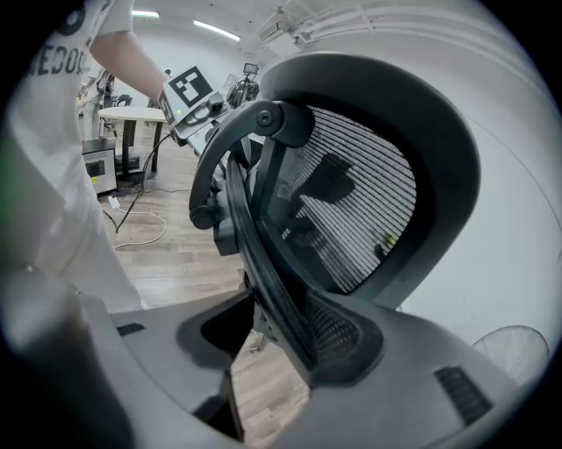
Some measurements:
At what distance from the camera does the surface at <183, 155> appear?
Around 182.3 cm.
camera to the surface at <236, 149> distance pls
Maybe 24.6 cm.
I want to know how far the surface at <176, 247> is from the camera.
The surface at <176, 247> sits about 86.8 cm away.
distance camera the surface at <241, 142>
I'd say 24.0 cm.
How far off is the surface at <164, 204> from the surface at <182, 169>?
Around 83.3 cm.
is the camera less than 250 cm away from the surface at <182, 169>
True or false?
True
